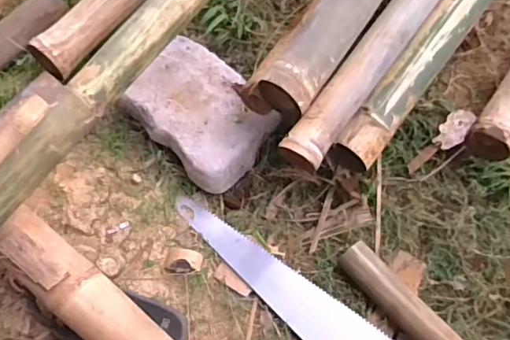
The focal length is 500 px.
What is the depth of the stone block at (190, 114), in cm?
88.7
